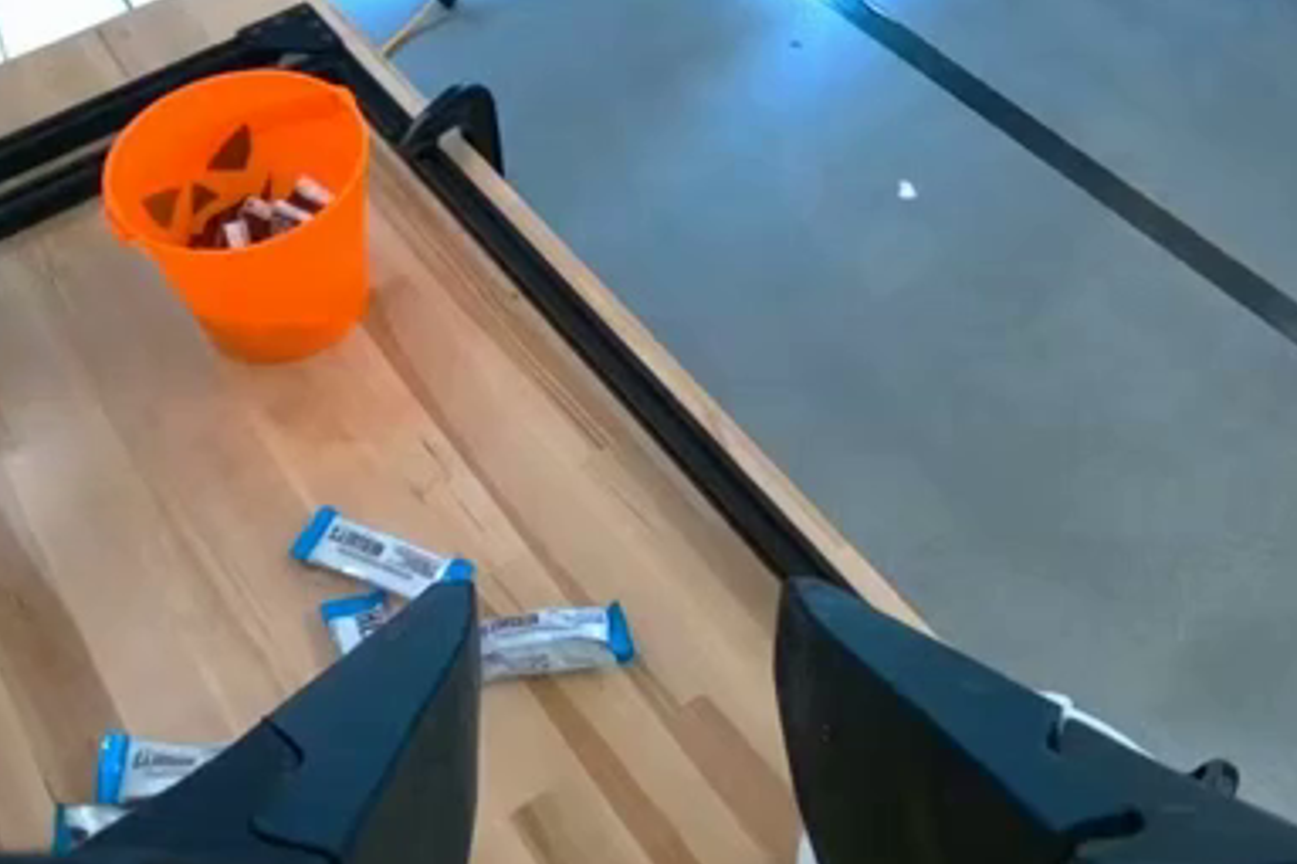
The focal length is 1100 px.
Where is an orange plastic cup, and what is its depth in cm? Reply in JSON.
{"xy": [252, 130], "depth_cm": 67.4}
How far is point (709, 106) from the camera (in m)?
2.078
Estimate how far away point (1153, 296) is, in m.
1.778
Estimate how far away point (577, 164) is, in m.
2.007
